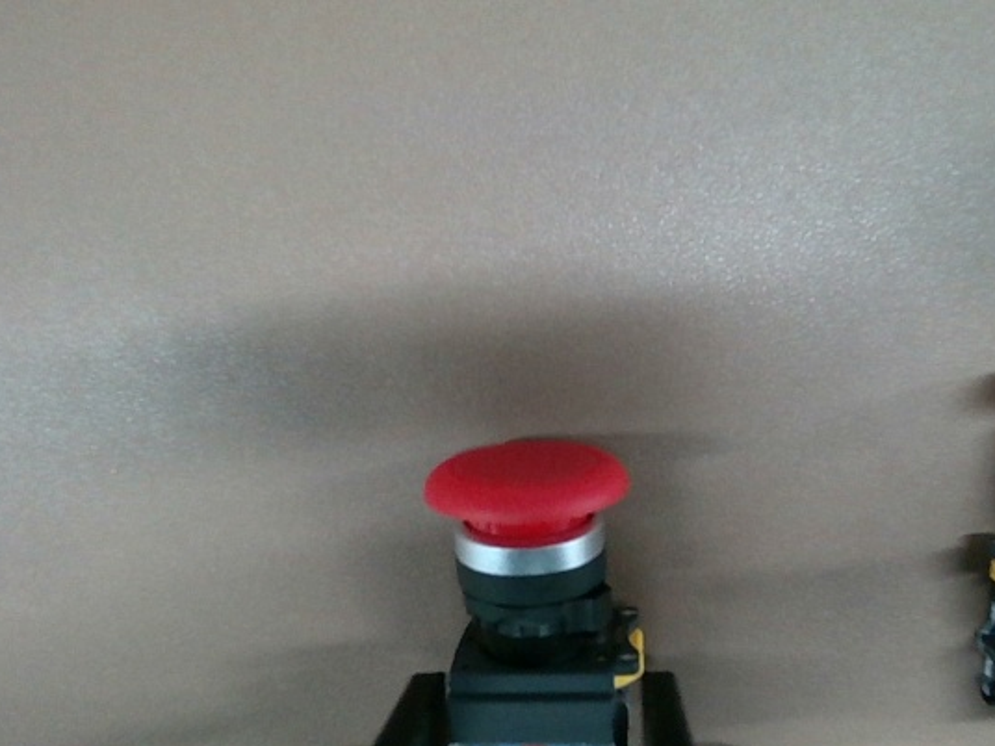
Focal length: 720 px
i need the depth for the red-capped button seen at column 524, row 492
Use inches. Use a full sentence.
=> Along the camera's viewing axis, the red-capped button seen at column 524, row 492 is 5.0 inches out.
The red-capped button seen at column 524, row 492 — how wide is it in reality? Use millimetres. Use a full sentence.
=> To fit around the red-capped button seen at column 524, row 492, the fingers should spread 37 millimetres.
